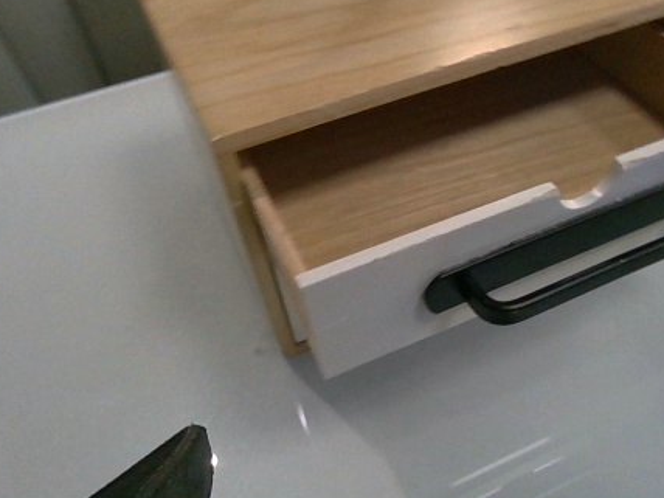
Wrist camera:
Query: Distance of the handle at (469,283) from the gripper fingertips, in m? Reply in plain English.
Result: From the end effector fingertips to the handle it is 0.219 meters.
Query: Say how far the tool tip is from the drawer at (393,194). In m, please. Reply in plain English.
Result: The straight-line distance between the gripper tips and the drawer is 0.319 meters.
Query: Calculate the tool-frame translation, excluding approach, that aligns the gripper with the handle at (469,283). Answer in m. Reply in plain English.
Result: The in-plane displacement from the gripper axis to the handle at (469,283) amounts to 0.028 meters right and 0.070 meters down.
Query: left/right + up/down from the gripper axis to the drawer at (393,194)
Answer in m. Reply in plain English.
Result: The in-plane displacement from the gripper axis to the drawer at (393,194) amounts to 0.011 meters left and 0.059 meters down.
